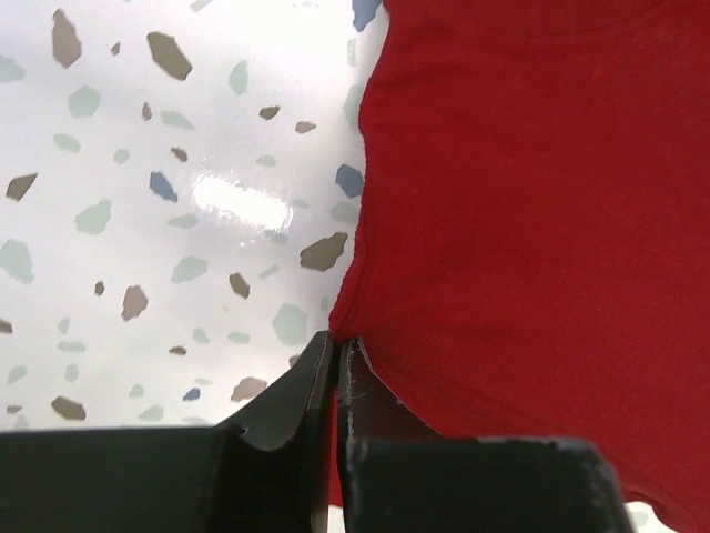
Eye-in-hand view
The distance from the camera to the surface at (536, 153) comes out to 19.3 centimetres.
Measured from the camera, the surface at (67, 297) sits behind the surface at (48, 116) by 2.9 centimetres.
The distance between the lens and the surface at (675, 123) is 18.7 centimetres.
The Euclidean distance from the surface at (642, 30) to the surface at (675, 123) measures 4.2 centimetres.
